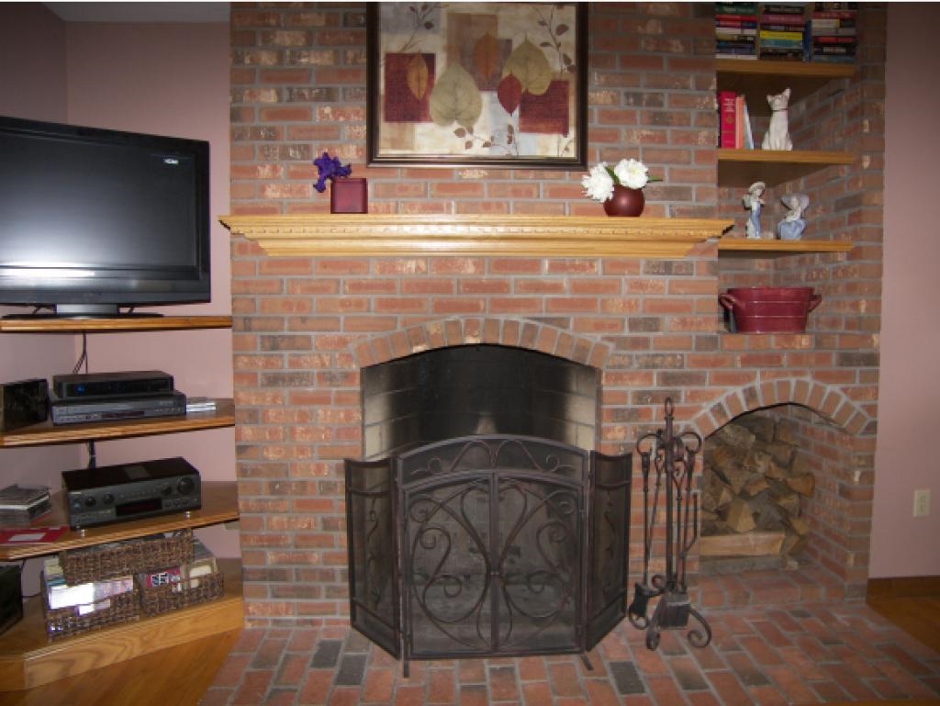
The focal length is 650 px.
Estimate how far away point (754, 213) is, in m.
2.54
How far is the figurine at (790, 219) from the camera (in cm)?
259.0
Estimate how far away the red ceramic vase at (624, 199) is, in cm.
236.0
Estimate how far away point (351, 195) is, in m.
2.27
